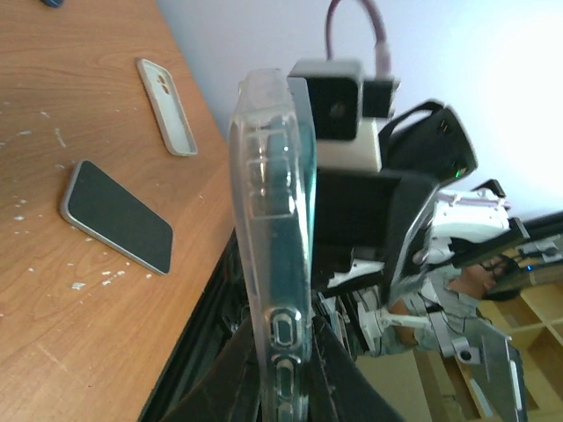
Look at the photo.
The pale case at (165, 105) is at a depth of 21.3 inches.
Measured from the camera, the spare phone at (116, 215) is 13.9 inches away.
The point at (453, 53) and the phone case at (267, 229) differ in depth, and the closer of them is the phone case at (267, 229).
